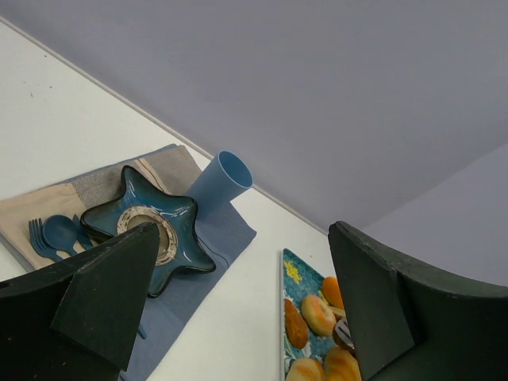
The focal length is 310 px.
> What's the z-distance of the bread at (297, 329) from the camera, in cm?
59.6cm or so.
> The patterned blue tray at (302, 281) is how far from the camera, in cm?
Its depth is about 75.5cm.
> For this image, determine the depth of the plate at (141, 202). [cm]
Maybe 50.5cm.
